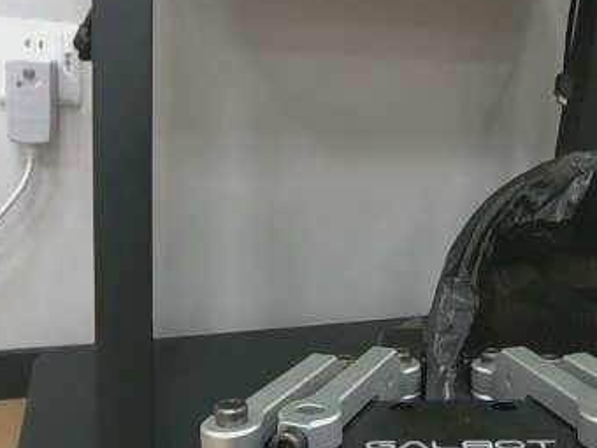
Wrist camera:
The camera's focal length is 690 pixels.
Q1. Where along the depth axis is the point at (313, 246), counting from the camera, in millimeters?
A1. 888 millimeters

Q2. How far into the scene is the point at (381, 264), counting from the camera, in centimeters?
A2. 92 centimeters

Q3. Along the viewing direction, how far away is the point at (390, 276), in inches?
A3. 36 inches

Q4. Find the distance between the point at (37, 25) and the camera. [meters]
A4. 0.74 meters

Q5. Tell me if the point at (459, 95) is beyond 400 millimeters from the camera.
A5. yes

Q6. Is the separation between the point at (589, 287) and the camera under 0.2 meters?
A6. no

